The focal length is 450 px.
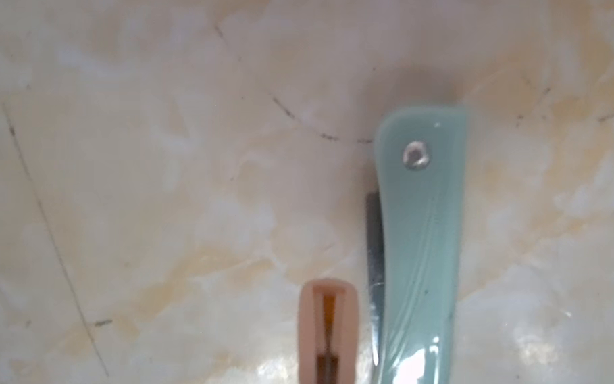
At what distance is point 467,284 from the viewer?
0.124 m

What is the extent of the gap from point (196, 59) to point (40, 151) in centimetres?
5.4

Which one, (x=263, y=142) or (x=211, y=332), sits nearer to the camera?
(x=263, y=142)

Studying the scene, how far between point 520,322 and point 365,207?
0.055 metres

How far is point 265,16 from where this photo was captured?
0.113m

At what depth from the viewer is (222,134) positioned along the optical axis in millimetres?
123

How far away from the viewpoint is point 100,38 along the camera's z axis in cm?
12.1

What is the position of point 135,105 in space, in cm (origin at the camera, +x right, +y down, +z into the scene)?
(-4.5, -2.1, 12.5)

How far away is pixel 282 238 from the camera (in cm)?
12.9

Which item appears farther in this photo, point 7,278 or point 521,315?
point 7,278

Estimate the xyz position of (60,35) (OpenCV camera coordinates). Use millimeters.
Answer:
(-63, -37, 122)

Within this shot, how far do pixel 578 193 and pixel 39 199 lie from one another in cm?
15.0

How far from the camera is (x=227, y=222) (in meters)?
0.130

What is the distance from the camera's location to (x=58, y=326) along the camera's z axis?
15.1 centimetres

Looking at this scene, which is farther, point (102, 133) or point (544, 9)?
point (102, 133)

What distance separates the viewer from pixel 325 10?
0.110 metres
